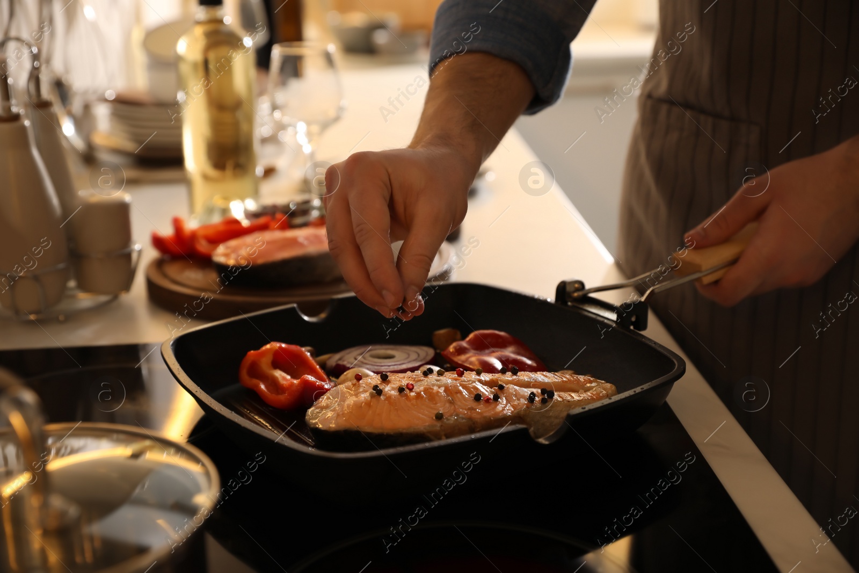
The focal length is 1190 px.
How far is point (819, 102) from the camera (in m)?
0.83
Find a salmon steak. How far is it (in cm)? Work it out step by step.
Pixel: (449, 404)
Endpoints: (307, 416), (617, 391)
Size in pixels = sqrt((617 - 307)**2 + (416 - 391)**2) = 311 px
Actual size ~ 18.7 cm
Distance from the camera = focal length * actual size / size in pixels = 1190 * 18.7 / 311 = 71.6 cm
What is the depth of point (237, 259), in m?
0.96
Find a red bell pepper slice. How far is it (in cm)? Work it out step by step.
Pixel: (492, 353)
Endpoints: (442, 350), (545, 365)
Size in pixels = sqrt((545 - 442)**2 + (365 - 350)**2) = 104 px
Actual size ~ 7.1 cm
Distance from the camera = focal length * actual size / size in pixels = 1190 * 7.1 / 104 = 81.2 cm
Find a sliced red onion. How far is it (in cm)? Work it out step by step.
Pixel: (380, 358)
Endpoints: (326, 362), (435, 354)
Size in pixels = sqrt((435 - 326)**2 + (362 - 354)**2) = 109 px
Actual size ~ 7.5 cm
Distance from the camera = focal length * actual size / size in pixels = 1190 * 7.5 / 109 = 81.9 cm
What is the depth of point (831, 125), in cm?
81.8
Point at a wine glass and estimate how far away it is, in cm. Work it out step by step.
Pixel: (304, 92)
Endpoints: (300, 42), (313, 191)
Size in pixels = sqrt((313 - 300)**2 + (191 - 42)**2) = 150 px
Actual size ~ 15.4 cm
Distance from the camera = focal length * actual size / size in pixels = 1190 * 15.4 / 150 = 122.2 cm
